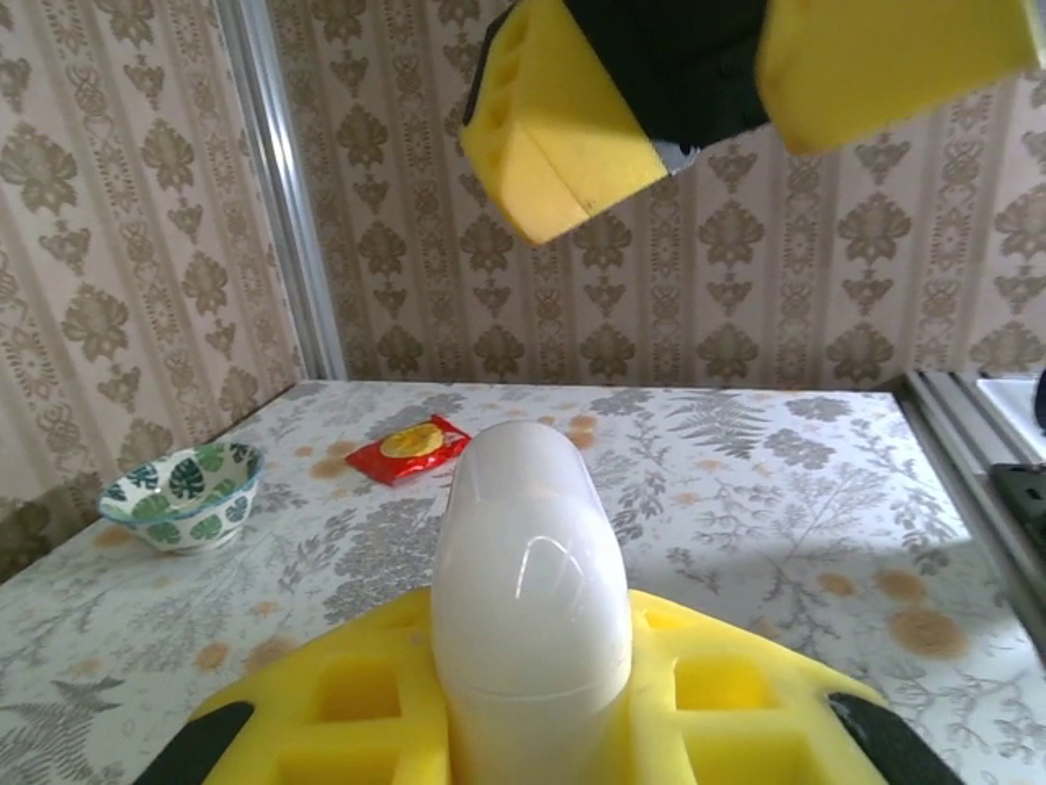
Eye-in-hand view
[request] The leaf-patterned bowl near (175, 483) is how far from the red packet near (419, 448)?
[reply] Close to 211 millimetres.
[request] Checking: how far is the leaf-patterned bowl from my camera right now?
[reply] That's 548 millimetres.
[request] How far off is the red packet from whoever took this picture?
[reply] I'd estimate 599 millimetres.
